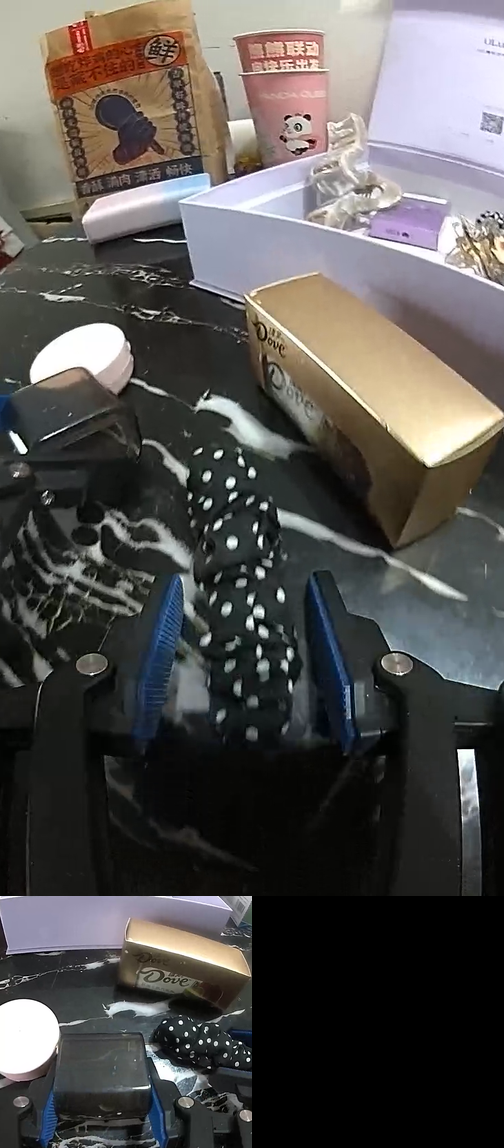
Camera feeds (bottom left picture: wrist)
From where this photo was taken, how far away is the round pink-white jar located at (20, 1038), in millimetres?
116 mm

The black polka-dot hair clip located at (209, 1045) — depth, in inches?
4.9 in

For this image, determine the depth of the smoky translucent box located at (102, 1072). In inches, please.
3.6 in

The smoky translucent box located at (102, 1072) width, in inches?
1.7 in

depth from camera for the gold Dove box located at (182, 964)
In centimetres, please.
13.8 cm

